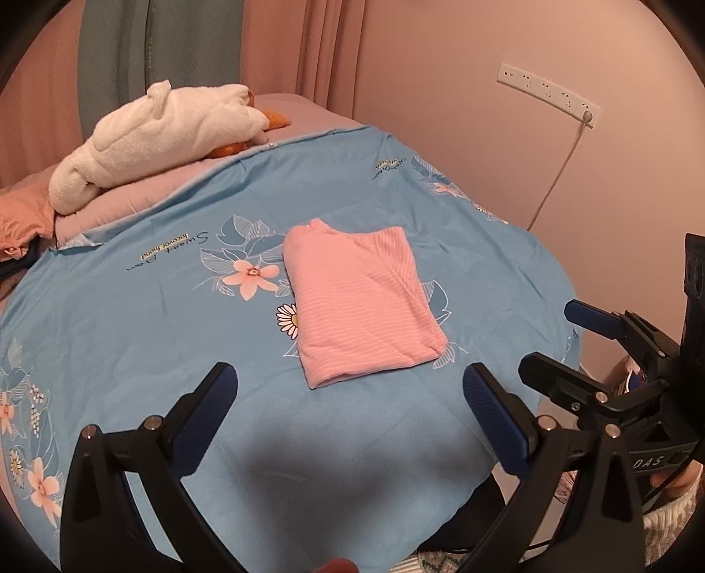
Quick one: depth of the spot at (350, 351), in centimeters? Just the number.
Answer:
30.9
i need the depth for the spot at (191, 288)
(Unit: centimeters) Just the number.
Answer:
34.0
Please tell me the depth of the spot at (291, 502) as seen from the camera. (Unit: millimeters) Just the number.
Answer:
188
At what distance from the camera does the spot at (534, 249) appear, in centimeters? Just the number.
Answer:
56.2
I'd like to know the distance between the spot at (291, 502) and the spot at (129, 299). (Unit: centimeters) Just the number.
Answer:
35.1
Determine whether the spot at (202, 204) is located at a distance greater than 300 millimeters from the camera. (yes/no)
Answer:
yes
